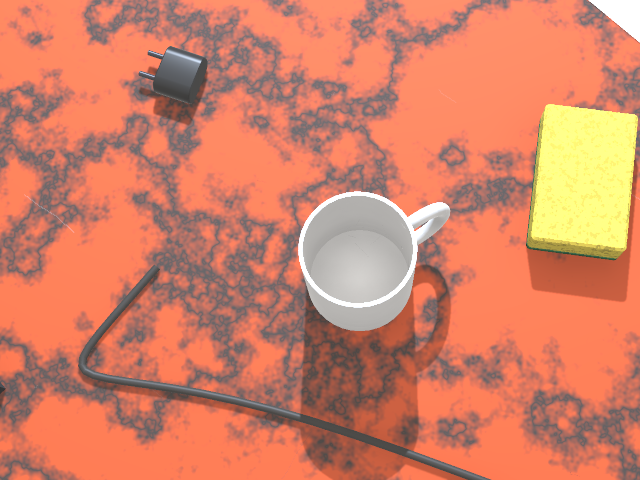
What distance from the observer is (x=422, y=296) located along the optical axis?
871 mm

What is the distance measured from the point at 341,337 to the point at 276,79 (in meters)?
0.219

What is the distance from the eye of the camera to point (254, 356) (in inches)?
34.11

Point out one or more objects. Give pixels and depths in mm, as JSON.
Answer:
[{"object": "mug", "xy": [363, 257], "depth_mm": 876}, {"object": "sponge", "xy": [582, 182], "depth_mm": 852}]

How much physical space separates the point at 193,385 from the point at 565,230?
30.5 centimetres

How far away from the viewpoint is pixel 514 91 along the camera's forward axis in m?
0.907

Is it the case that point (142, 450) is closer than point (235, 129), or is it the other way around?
point (142, 450)

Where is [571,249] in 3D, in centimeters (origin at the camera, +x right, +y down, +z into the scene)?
(19.1, 0.7, 85.6)

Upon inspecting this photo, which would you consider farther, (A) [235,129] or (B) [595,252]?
(A) [235,129]

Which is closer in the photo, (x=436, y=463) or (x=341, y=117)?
(x=436, y=463)

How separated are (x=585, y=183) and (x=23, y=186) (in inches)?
17.43

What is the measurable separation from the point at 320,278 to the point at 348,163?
0.318 ft

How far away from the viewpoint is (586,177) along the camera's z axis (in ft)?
2.797

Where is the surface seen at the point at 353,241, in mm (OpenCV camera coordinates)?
(26, 1, 880)

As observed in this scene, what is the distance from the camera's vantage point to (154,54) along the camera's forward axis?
915 mm

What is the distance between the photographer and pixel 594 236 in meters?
0.842

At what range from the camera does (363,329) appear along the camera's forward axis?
860mm

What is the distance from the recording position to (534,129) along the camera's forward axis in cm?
89.9
